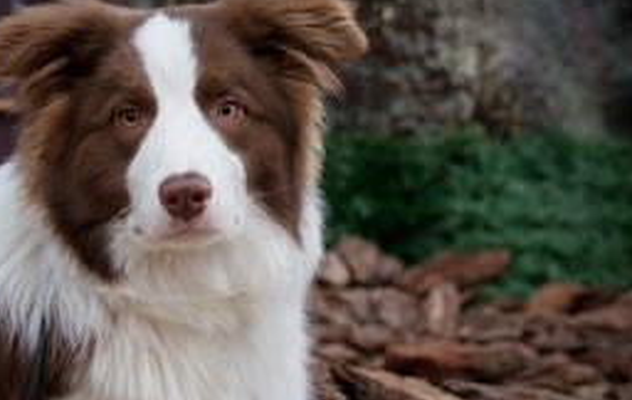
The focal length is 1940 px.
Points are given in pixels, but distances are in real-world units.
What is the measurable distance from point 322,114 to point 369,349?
2.53m

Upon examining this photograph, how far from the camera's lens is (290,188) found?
180 inches

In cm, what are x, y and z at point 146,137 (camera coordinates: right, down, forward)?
(-37, -14, 428)

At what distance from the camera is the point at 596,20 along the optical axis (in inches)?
382

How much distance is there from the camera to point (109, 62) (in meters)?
4.42

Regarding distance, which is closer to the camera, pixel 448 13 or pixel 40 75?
pixel 40 75

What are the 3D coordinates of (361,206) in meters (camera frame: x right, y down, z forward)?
(0.20, 0.03, 8.68)

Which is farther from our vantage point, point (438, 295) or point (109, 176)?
point (438, 295)

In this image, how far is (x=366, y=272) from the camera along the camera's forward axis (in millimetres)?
8270

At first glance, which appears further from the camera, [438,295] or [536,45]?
[536,45]

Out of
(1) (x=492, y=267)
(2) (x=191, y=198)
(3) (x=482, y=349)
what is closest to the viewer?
(2) (x=191, y=198)

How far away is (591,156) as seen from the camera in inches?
359

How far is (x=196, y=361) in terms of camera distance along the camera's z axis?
4.51 metres

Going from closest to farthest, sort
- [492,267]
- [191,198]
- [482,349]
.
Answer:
[191,198] < [482,349] < [492,267]

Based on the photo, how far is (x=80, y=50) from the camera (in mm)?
4502

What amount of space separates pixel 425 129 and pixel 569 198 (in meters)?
0.72

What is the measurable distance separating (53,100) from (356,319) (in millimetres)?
3360

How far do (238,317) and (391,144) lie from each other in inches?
165

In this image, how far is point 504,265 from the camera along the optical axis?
27.7 ft

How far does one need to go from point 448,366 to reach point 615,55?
3532mm

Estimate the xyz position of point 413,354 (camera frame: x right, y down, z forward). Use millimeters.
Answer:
(322, 513, 6550)

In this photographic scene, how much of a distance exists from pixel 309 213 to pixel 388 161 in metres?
4.00

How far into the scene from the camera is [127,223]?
14.2 feet
